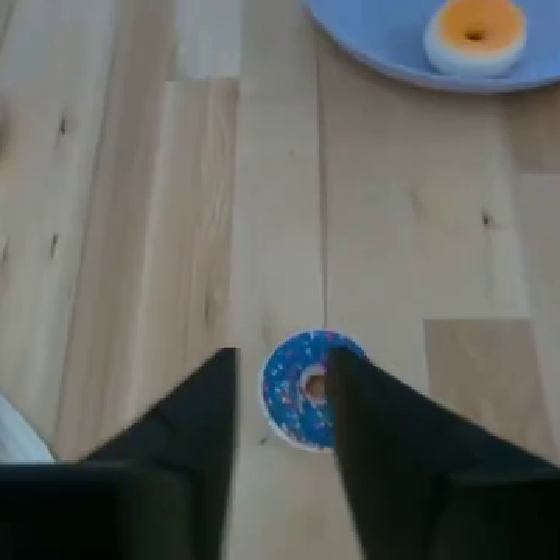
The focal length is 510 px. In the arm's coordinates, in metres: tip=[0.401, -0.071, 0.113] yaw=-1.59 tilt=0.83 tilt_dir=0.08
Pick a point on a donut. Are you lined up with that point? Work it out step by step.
Donut: at (302, 388)
Spot straight below the gripper: (295, 454)
Error right in the picture ≈ 0.005 m
Error up in the picture ≈ 0.023 m
Picture right, in the arm's axes = (cos(yaw), sin(yaw)) = (cos(-1.59), sin(-1.59)) = (-0.019, -1.000)
Picture up, in the arm's axes = (-sin(yaw), cos(yaw)) = (1.000, -0.019)
Move = error right × picture right + error up × picture up = 0.005 × (-0.019, -1.000) + 0.023 × (1.000, -0.019) = (0.023, -0.005) m
New position = tip + move = (0.401, -0.071) + (0.023, -0.005) = (0.424, -0.076) m
Length of the move = √(0.023² + (-0.005)²) = 0.024 m
Lined up (within 0.02 m)? 0.024 ≥ 0.02, so no
